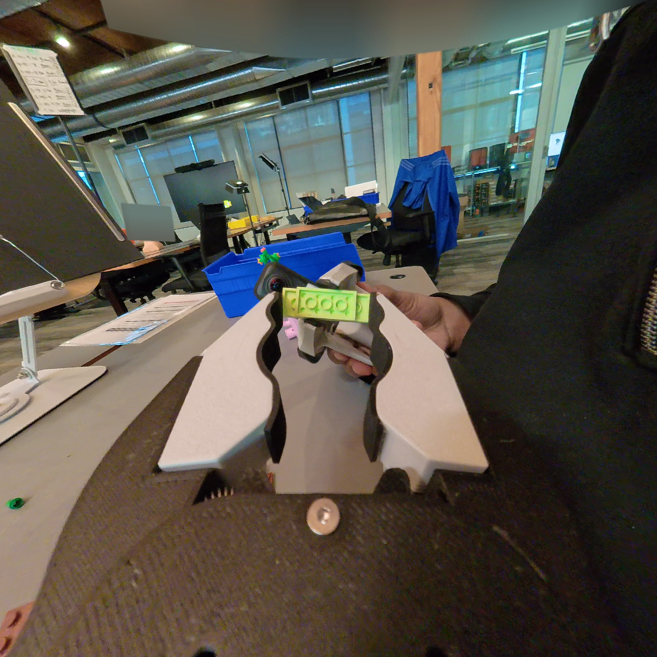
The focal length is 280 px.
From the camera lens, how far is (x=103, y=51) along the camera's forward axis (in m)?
3.68

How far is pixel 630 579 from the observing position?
9.9 cm

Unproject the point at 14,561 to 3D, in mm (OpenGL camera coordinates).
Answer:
(-210, -156, -184)

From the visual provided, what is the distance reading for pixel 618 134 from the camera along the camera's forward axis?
139 mm

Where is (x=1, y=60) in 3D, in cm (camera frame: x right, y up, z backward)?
(-407.4, 334.1, -343.1)

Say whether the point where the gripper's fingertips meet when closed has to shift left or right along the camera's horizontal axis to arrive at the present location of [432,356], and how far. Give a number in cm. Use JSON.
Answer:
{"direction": "right", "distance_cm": 3.5}

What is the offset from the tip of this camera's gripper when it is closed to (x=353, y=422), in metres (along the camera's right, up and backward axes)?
(0.023, -0.099, -0.095)

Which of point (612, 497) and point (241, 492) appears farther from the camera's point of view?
point (612, 497)

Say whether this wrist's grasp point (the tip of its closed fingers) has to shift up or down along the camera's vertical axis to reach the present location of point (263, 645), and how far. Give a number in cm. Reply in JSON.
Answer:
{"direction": "down", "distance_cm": 5.7}

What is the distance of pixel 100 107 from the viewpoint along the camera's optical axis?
4.45m

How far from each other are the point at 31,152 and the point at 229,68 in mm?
5191

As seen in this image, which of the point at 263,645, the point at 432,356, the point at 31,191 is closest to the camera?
the point at 263,645

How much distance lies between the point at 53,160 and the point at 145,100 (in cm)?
567.5

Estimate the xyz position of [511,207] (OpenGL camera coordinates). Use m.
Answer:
(3.089, 2.052, -4.663)

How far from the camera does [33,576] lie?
0.569 feet

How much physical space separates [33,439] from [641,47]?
22.13 inches

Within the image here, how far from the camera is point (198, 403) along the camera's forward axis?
7.7 cm

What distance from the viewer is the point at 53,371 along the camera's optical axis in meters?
0.44

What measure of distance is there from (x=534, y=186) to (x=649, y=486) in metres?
4.23

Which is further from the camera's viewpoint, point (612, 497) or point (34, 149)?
point (34, 149)

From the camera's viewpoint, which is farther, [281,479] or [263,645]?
[281,479]

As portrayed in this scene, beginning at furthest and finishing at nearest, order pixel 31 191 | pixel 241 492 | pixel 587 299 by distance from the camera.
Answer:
pixel 31 191 > pixel 587 299 > pixel 241 492

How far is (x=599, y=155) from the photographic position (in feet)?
0.48

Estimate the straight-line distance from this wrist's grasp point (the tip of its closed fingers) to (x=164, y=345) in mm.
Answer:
435

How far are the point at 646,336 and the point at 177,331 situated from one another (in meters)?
0.59

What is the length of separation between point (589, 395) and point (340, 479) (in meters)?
0.16

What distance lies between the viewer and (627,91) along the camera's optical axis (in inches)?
5.39
